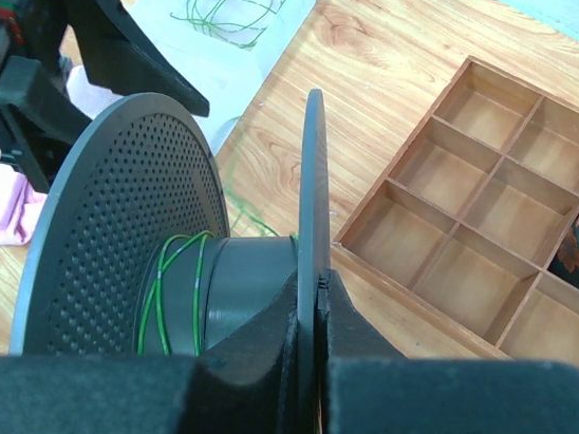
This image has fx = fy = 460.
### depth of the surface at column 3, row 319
Looking through the camera, the surface at column 3, row 319 is about 51.0 centimeters away.

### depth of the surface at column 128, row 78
Looking through the camera, the surface at column 128, row 78 is about 29.3 centimeters away.

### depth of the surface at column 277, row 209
Looking through the camera, the surface at column 277, row 209 is about 50.0 centimeters away.

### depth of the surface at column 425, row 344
Looking through the camera, the surface at column 425, row 344 is about 42.5 centimeters away.

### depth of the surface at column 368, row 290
Looking through the camera, the surface at column 368, row 290 is about 45.2 centimeters away.

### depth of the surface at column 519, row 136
Looking through the camera, the surface at column 519, row 136 is about 47.6 centimeters away.

